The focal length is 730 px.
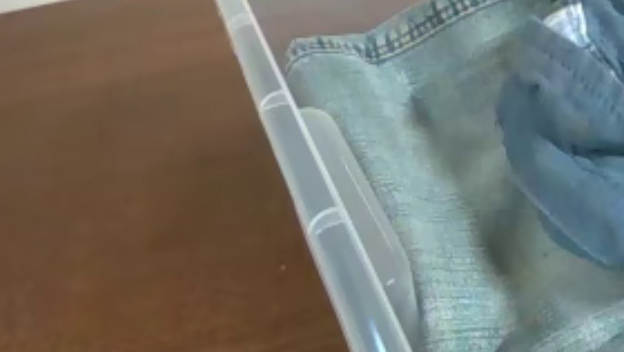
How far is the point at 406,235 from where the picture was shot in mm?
223

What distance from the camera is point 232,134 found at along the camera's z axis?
1.397 ft

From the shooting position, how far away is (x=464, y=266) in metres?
0.218

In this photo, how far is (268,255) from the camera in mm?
347

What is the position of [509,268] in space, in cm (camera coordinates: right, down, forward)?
(6.0, 2.8, 21.8)

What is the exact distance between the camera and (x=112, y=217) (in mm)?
384

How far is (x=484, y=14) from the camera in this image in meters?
0.286

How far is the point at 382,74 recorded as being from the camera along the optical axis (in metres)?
0.290

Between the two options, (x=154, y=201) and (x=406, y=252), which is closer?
(x=406, y=252)

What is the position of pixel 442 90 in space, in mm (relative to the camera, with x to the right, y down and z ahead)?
(51, -34, 282)

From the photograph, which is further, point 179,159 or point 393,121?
point 179,159

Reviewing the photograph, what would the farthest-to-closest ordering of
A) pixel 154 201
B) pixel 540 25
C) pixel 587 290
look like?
1. pixel 154 201
2. pixel 540 25
3. pixel 587 290

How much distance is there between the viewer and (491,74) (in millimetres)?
274

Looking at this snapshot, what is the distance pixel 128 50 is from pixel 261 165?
0.605ft

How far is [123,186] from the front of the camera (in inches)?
15.87

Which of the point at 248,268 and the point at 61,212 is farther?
the point at 61,212

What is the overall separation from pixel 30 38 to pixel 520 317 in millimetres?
472

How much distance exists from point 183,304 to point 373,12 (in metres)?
0.158

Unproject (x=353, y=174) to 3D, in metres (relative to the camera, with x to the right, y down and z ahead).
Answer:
(0.014, 0.000, 0.237)

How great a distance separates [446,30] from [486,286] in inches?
4.81

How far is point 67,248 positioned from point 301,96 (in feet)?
0.539

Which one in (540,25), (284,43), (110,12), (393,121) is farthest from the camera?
(110,12)

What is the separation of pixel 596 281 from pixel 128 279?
0.225 metres
